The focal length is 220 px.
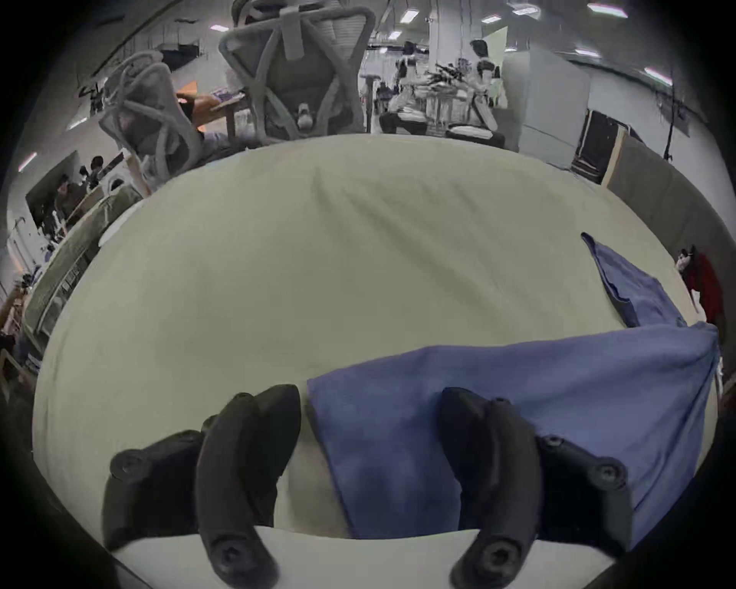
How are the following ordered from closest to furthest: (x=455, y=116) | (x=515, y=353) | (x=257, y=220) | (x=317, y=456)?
(x=317, y=456) → (x=515, y=353) → (x=257, y=220) → (x=455, y=116)

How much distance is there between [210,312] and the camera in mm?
137

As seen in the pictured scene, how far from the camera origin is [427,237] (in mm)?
186

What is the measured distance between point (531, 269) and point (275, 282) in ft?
0.715

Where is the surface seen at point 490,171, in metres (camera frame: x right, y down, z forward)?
(0.234, -0.238, 0.334)

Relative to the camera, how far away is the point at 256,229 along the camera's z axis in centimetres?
20.4

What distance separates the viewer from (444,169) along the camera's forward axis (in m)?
0.315

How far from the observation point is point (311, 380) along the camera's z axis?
0.343ft

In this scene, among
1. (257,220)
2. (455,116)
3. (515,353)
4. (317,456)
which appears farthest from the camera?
(455,116)

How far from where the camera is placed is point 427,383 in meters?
0.101

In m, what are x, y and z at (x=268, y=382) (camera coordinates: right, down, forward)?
(-0.055, 0.048, 0.106)

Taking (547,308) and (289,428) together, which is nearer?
(289,428)

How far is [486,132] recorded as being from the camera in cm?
179.7

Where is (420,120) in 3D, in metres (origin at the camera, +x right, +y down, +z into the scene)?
(0.725, -2.456, 2.386)

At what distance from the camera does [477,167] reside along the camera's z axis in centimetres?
34.4

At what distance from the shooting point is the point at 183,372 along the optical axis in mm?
105

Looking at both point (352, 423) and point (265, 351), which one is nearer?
point (352, 423)

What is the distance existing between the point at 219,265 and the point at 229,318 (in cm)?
7.0

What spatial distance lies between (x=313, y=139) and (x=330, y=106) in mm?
220

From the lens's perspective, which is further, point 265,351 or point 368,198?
point 368,198

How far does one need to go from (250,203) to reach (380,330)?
249mm

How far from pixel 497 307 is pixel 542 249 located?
118mm

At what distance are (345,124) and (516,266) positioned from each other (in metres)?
0.847
